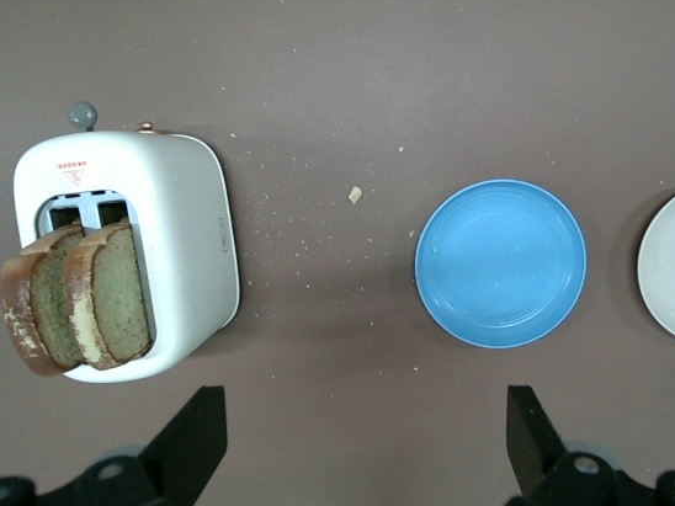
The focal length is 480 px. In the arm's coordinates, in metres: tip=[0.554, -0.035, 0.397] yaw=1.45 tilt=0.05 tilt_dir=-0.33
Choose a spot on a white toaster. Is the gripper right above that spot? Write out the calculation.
White toaster: at (149, 176)
Going straight down, the gripper lands at: (392, 222)
Offset right in the image ~ -0.201 m
Offset up in the image ~ 0.066 m
Image right, in the arm's axes = (cos(yaw), sin(yaw)) = (cos(1.45), sin(1.45)) = (0.121, 0.993)
Image up, in the arm's axes = (-sin(yaw), cos(yaw)) = (-0.993, 0.121)
Move = offset right * image right + offset up * image up = -0.201 * (0.121, 0.993) + 0.066 * (-0.993, 0.121) = (-0.090, -0.192) m
Goal = tip + move = (0.554, -0.035) + (-0.090, -0.192) = (0.464, -0.227) m
Length of the move = sqrt((-0.090)**2 + (-0.192)**2) = 0.212 m
Lined up (within 0.02 m)? 0.212 >= 0.02, so no
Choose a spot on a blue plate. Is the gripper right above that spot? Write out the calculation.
Blue plate: at (501, 248)
Going straight down, the gripper lands at: (392, 222)
Offset right in the image ~ 0.128 m
Offset up in the image ~ -0.033 m
Image right, in the arm's axes = (cos(yaw), sin(yaw)) = (cos(1.45), sin(1.45)) = (0.121, 0.993)
Image up, in the arm's axes = (-sin(yaw), cos(yaw)) = (-0.993, 0.121)
Move = offset right * image right + offset up * image up = 0.128 * (0.121, 0.993) + (-0.033) * (-0.993, 0.121) = (0.048, 0.123) m
Goal = tip + move = (0.554, -0.035) + (0.048, 0.123) = (0.602, 0.088) m
Length of the move = sqrt(0.048**2 + 0.123**2) = 0.132 m
Lined up (within 0.02 m)? 0.132 >= 0.02, so no
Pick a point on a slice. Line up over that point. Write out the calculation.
Slice: at (33, 297)
Going straight down, the gripper lands at: (392, 222)
Offset right in the image ~ -0.256 m
Offset up in the image ~ -0.016 m
Image right, in the arm's axes = (cos(yaw), sin(yaw)) = (cos(1.45), sin(1.45)) = (0.121, 0.993)
Image up, in the arm's axes = (-sin(yaw), cos(yaw)) = (-0.993, 0.121)
Move = offset right * image right + offset up * image up = -0.256 * (0.121, 0.993) + (-0.016) * (-0.993, 0.121) = (-0.015, -0.256) m
Goal = tip + move = (0.554, -0.035) + (-0.015, -0.256) = (0.539, -0.291) m
Length of the move = sqrt((-0.015)**2 + (-0.256)**2) = 0.256 m
Already lined up (within 0.02 m)? 0.256 >= 0.02, so no
